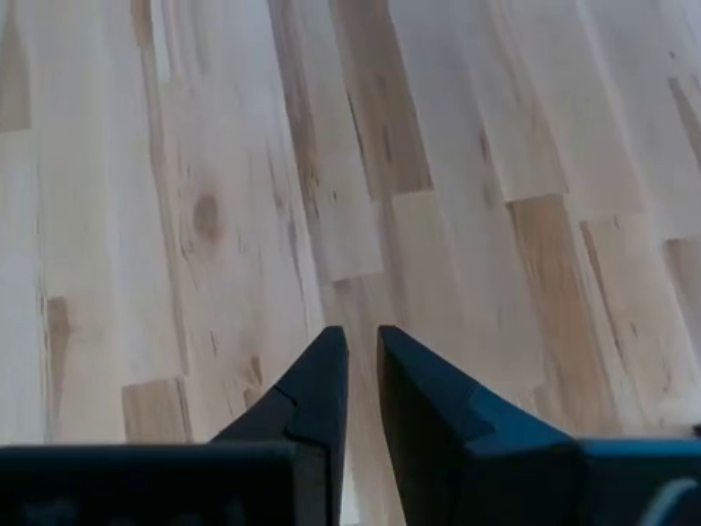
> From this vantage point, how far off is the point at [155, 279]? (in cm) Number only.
30.2
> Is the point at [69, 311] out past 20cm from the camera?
Yep
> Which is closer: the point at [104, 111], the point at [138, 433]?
point at [138, 433]
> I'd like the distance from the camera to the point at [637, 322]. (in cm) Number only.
30.6
